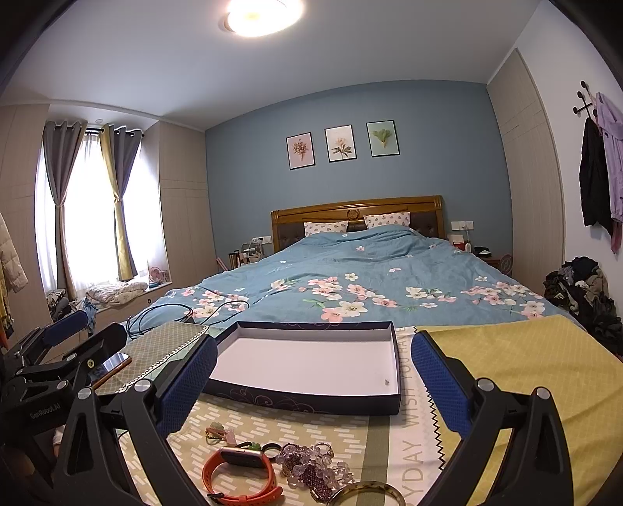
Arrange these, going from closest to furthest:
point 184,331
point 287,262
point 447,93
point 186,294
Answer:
point 184,331, point 186,294, point 287,262, point 447,93

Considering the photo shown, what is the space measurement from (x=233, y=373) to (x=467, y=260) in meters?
1.258

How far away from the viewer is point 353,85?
2.056 meters

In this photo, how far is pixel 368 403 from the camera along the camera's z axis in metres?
0.219

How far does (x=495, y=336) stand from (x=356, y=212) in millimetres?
2109

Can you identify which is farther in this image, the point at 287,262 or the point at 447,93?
the point at 447,93

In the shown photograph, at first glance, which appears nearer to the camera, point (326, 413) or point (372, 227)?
point (326, 413)

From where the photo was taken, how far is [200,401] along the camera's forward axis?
0.852ft

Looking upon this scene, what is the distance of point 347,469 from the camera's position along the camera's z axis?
0.156 metres

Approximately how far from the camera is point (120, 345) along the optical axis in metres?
0.116

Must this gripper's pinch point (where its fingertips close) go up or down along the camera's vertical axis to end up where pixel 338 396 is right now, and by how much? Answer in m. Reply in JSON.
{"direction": "down", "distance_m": 0.096}

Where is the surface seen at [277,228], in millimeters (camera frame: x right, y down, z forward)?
(-389, -450, 2592)

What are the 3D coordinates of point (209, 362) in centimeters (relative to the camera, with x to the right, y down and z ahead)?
(-4.6, 4.2, 9.5)

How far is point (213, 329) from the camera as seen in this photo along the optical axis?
49.1cm

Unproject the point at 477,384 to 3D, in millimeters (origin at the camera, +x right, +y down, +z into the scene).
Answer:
(56, 39, 60)

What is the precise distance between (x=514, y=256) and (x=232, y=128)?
12.079ft

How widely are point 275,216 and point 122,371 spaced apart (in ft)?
7.941

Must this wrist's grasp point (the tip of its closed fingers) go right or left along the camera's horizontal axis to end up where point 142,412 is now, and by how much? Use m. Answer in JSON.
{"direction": "left", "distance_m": 0.050}

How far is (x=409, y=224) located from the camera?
6.717 feet

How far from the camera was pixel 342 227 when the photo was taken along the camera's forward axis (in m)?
2.249

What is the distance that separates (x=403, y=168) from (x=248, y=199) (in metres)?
1.798

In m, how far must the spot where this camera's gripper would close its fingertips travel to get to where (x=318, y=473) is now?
0.143

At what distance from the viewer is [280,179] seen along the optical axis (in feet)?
8.363

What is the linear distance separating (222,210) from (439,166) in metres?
2.605

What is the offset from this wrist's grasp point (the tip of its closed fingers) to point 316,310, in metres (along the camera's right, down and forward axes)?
(0.009, 0.080, 0.555)

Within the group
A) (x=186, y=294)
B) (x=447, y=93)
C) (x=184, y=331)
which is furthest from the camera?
(x=447, y=93)

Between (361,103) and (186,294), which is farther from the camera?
(361,103)
